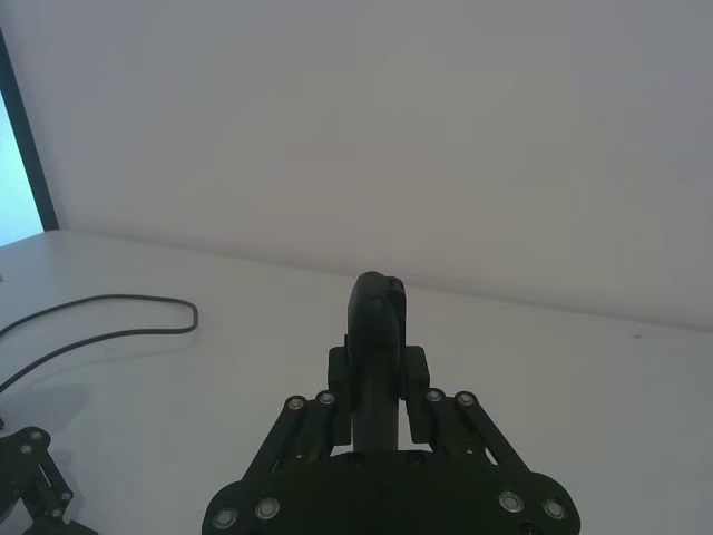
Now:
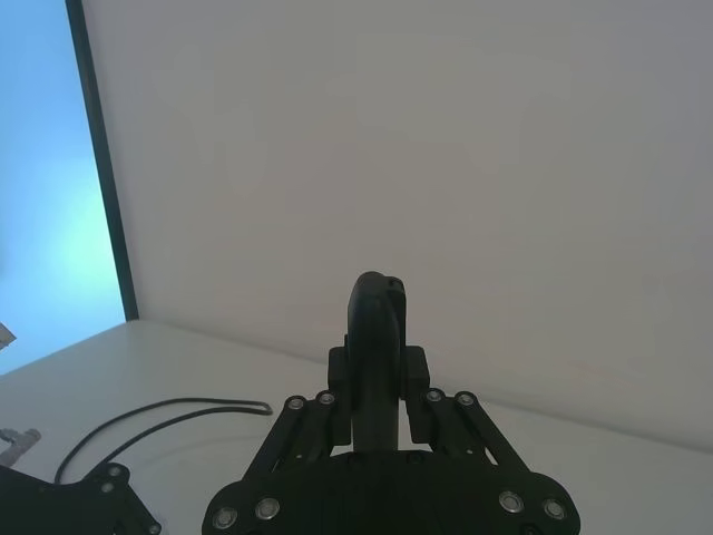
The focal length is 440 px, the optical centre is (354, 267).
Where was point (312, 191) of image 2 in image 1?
[241, 72]
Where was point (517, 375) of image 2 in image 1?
[450, 261]
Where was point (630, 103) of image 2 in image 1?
out of view
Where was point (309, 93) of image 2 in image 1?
out of view
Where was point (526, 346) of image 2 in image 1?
[459, 231]
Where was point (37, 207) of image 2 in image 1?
out of view
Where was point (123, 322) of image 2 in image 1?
[39, 232]
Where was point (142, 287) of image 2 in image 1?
[58, 192]
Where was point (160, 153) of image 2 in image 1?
[65, 29]
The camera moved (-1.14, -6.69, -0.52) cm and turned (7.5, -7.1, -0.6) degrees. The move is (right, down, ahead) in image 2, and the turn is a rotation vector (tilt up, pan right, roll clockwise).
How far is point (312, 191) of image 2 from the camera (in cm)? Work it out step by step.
Same point in image 1: (241, 72)
Lens distortion: small
With the camera's turn undone = (241, 72) rotated by (-7.5, 7.1, 0.6) degrees = (303, 140)
Parallax in y = 140 − 191 = -51 px
Pixels from centre = 140 − 267 = -127 px
Depth = (focal length × move down − pixels from centre × move ahead) / parallax = (440 × (-6.69) − (-127) × (-0.52)) / (-51) = (-2943.6 − 66.04) / (-51) = -3009.64 / (-51) = 59.0 cm
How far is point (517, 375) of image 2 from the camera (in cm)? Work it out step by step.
Same point in image 1: (450, 261)
Lens distortion: small
With the camera's turn undone = (450, 261) rotated by (-7.5, 7.1, 0.6) degrees = (510, 321)
Parallax in y = 321 − 375 = -54 px
Pixels from centre = 321 − 267 = 54 px
Depth = (focal length × move down − pixels from centre × move ahead) / parallax = (440 × (-6.69) − 54 × (-0.52)) / (-54) = (-2943.6 − (-28.08)) / (-54) = -2915.52 / (-54) = 54.0 cm
